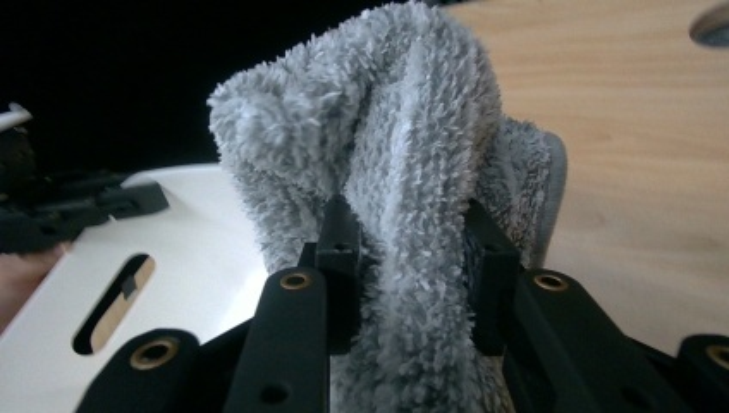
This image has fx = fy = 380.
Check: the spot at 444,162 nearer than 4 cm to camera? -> No.
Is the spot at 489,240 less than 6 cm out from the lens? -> No.
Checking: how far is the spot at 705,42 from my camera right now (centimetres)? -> Its depth is about 25.0 cm.
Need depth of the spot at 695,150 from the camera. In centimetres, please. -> It's 21.5 cm away.
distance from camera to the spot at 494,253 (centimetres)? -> Its depth is about 7.1 cm.
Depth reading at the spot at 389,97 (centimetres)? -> Around 8.6 cm.
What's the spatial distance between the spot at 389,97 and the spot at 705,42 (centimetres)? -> 29.0 cm
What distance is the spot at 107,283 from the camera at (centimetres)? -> It's 29.3 cm away.
